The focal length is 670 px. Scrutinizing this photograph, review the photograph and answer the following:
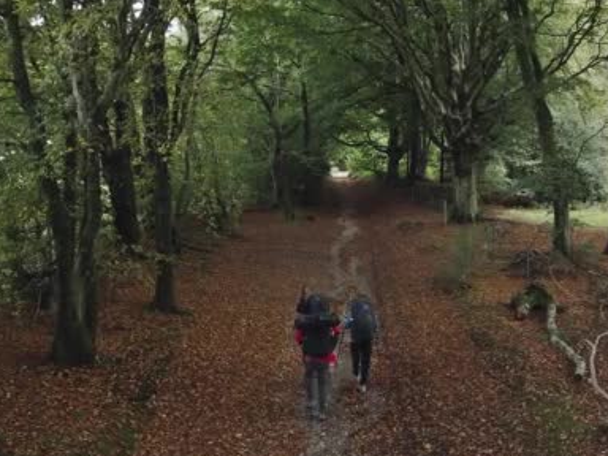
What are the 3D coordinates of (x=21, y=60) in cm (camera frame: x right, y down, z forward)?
(-411, -243, 988)

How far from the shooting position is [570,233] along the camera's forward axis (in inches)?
750

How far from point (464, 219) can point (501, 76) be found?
28.7 ft

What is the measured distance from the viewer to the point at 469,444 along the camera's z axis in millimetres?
8936

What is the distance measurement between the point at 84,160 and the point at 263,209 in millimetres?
27442

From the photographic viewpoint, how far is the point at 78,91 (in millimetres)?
10151

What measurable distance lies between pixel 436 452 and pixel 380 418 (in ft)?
4.64

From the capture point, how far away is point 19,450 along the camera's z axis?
7.96 m

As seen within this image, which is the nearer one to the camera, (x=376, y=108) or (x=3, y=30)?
(x=3, y=30)

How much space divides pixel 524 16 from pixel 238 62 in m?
12.0

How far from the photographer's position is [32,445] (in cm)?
815

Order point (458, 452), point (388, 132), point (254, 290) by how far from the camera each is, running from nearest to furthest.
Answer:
1. point (458, 452)
2. point (254, 290)
3. point (388, 132)

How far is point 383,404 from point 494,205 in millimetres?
28571

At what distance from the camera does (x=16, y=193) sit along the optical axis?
10872mm

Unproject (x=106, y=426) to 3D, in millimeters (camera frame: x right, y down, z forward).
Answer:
(-2725, 2751, 9239)

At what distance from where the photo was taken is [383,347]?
13.6m

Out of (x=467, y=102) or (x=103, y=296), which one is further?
(x=467, y=102)

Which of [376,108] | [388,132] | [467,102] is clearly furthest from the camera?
[388,132]

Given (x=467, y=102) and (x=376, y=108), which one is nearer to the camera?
(x=467, y=102)

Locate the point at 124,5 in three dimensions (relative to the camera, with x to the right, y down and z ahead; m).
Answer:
(-2.85, -3.53, 10.75)

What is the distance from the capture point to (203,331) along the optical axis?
48.1ft

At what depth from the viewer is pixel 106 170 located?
16.3m

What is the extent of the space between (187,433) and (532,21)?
53.4ft
